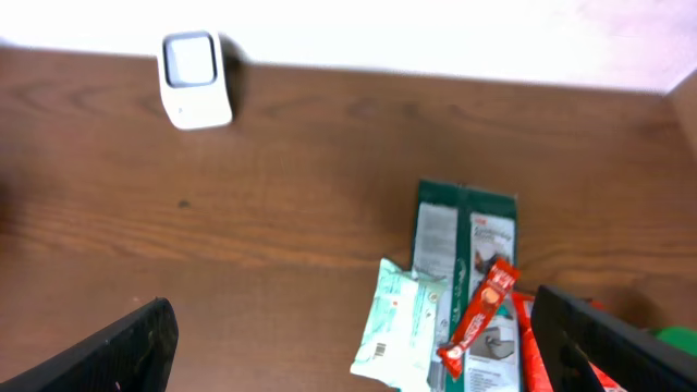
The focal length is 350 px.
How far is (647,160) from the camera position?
0.541 metres

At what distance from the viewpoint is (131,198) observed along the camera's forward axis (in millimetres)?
478

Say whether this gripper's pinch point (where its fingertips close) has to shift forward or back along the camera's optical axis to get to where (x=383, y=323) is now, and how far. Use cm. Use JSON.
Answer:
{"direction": "forward", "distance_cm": 30.3}

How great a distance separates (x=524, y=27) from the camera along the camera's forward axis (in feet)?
1.677

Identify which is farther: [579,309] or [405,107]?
[405,107]

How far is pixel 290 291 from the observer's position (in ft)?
1.414

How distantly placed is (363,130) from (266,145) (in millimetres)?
148

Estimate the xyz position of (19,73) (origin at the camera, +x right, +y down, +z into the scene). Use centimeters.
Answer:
(-53.1, -19.7, 57.0)

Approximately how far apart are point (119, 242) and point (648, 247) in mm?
702

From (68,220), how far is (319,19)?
0.443m

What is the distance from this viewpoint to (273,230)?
1.528 ft

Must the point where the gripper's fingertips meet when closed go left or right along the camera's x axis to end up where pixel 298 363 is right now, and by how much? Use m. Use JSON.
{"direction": "left", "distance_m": 0.052}

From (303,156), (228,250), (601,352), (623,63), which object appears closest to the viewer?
(601,352)

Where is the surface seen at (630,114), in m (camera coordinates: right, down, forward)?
(0.473, -0.132, 0.581)

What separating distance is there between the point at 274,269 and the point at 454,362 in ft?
0.762

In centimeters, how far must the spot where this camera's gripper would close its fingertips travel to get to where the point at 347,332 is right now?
34.1

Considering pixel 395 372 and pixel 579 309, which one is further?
pixel 395 372

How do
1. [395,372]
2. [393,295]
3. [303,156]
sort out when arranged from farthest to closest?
[303,156] → [393,295] → [395,372]

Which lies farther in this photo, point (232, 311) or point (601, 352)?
point (232, 311)

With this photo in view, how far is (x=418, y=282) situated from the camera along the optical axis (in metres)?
0.412

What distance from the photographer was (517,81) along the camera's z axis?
60.6 centimetres

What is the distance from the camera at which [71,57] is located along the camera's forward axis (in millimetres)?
590

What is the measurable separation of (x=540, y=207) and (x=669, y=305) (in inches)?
7.37

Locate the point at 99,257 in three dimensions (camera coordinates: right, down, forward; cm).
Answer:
(-30.9, 7.9, 44.0)

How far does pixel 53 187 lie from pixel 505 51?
69.3 centimetres

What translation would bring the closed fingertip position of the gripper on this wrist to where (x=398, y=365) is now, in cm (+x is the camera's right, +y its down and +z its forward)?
(5.7, 15.0, 28.5)

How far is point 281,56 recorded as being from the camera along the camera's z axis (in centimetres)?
58.7
